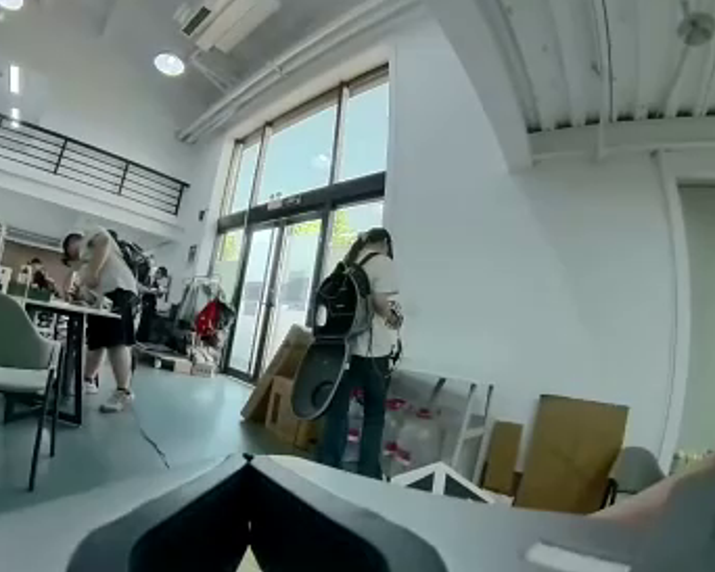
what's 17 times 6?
it's 102
How far away from the viewer does the point at (139, 115) sit in cm? Just the number.
470
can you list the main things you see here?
there are people, a backpack, a table, chairs, cardboard, tall windows, glass doors and a balcony railing.
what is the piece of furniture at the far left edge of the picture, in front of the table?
it's a chair with a grey back.
Hey, which is nearer the camera, the grey chair at (1, 345) or the point at (21, 53)?
grey chair at (1, 345)
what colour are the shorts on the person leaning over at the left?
black
which one is more distant the point at (373, 182) or the point at (314, 78)
point at (314, 78)
